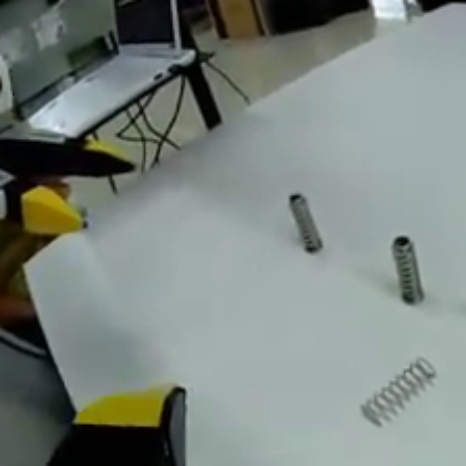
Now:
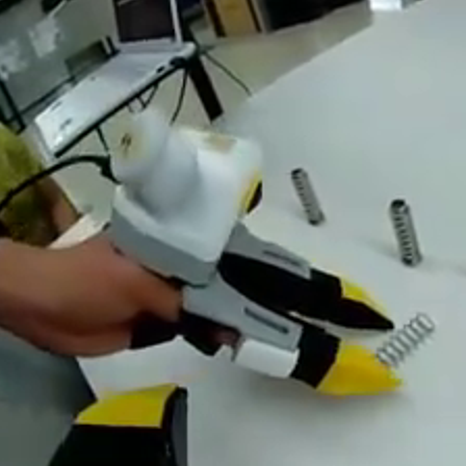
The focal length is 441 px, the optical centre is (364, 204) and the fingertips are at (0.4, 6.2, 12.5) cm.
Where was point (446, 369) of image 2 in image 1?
[444, 416]
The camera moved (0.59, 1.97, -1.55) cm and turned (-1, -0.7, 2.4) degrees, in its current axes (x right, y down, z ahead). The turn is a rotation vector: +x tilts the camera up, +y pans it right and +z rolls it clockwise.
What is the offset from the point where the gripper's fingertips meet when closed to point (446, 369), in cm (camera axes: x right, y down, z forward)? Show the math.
In image 1: (444, 416)
Lens distortion: too large to triangulate
Depth ≈ 26.6 cm
Right of the camera ≈ 5.2 cm
Down from the camera ≈ 10.6 cm
From the fingertips = (right, down, depth) - fingertips = (5.2, 10.6, 26.6) - (0.4, 6.2, 12.5) = (4.8, 4.4, 14.1) cm
Would the fingertips close on that exact spot? no
